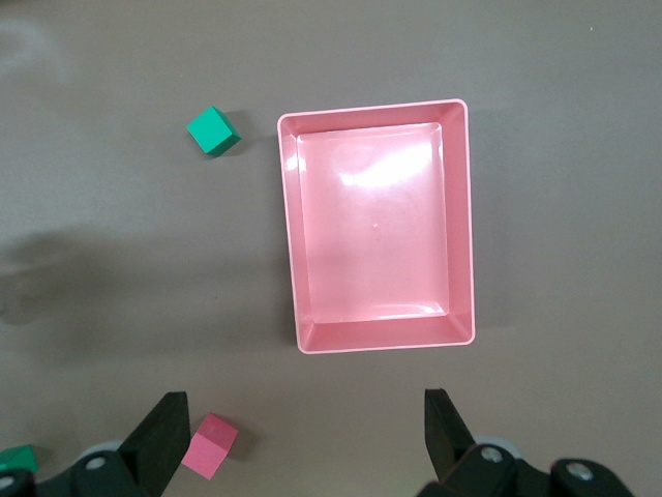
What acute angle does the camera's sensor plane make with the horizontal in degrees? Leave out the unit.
9
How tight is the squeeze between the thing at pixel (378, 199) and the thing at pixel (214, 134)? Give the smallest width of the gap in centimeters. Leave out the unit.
7.3
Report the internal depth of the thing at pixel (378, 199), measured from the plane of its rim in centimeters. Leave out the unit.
9.0
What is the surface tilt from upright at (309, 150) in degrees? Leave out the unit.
89
